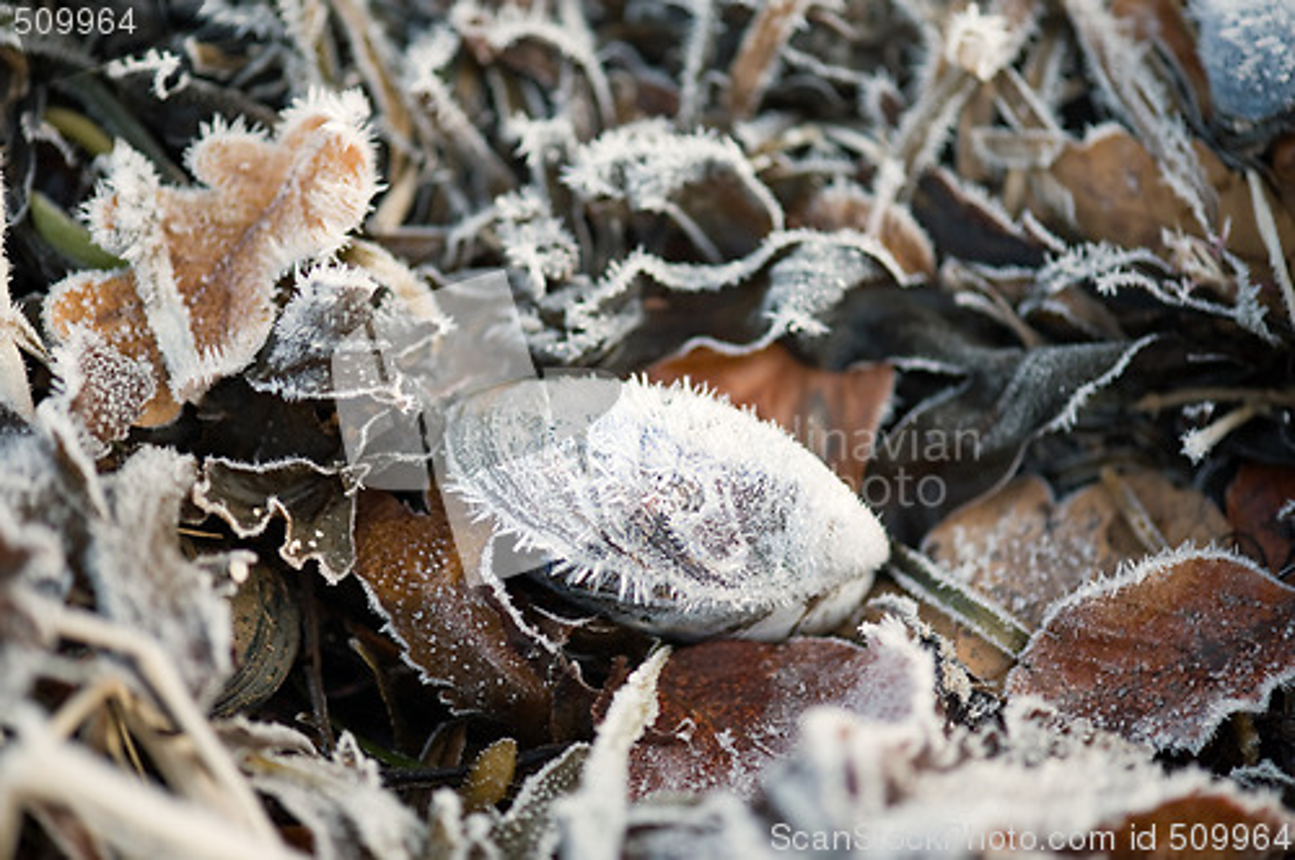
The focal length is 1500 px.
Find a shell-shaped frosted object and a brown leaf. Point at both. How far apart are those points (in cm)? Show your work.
Shell-shaped frosted object: at (664, 503), depth ≈ 24.0 cm
Brown leaf: at (216, 247), depth ≈ 25.4 cm
Gap in the image plane ≈ 8.7 cm
Depth gap = 25.4 − 24.0 = 1.4 cm
Straight-line distance = √(gap in the image plane² + depth gap²) = √(8.7² + 1.4²) = 8.8 cm
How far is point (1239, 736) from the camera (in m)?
0.248
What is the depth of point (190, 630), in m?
0.201
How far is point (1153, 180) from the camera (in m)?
0.289
